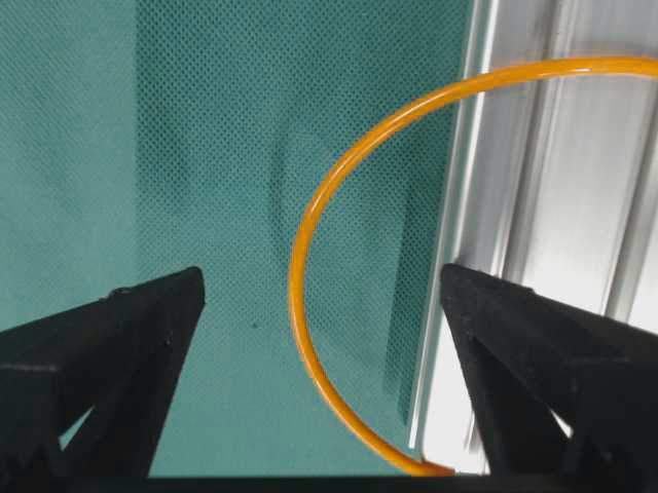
Need the farther of the spot at pixel (83, 23) and the spot at pixel (505, 448) from the camera.
1) the spot at pixel (83, 23)
2) the spot at pixel (505, 448)

1

what is distance of the spot at pixel (638, 264) to the camera
1) 7.1 inches
2) 3.6 inches

1

Let me know the depth of the spot at pixel (613, 293).
1) 1.7 inches
2) 2.7 inches
3) 4.4 inches
4) 7.3 inches

4

Tell me how far into the scene the spot at pixel (635, 197) sits, measured from the camera.
1) 3.5 inches
2) 25.9 inches
3) 6.9 inches
4) 13.3 inches

3

What's the range from the camera to the spot at pixel (552, 168)?
1) 13.8 inches
2) 6.7 inches

2

Check whether the distance from the camera to the spot at pixel (535, 166) is below 3 inches.
1) No
2) Yes

1

